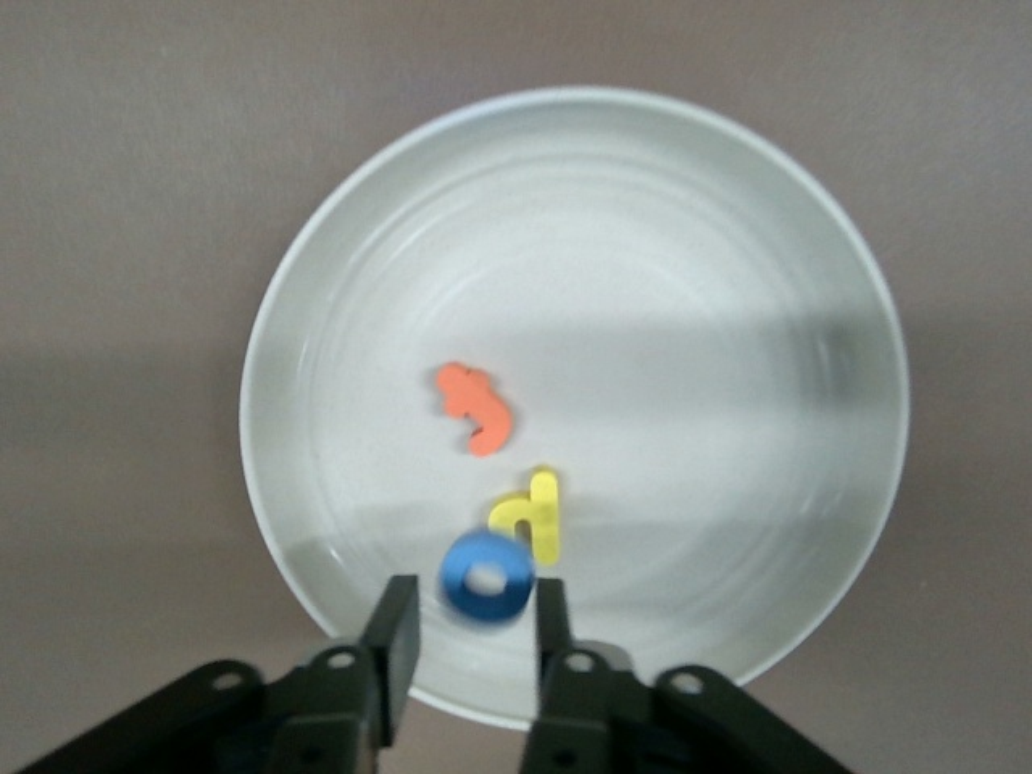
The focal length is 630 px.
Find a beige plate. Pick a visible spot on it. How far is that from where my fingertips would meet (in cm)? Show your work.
Where the fingertips would meet: at (478, 616), depth ~ 16.4 cm
Beige plate: at (678, 210), depth ~ 18.9 cm
Ahead = object depth - fingertip depth = 18.9 - 16.4 = 2.5 cm
Right of the fingertips ~ 5.9 cm
Down from the fingertips ~ -11.4 cm
Straight-line distance = sqrt(ahead**2 + right**2 + down**2) = sqrt(2.5**2 + 5.9**2 + (-11.4)**2) = 13.1 cm
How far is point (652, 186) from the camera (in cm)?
18.6
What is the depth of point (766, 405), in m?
0.204
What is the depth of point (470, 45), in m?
0.185
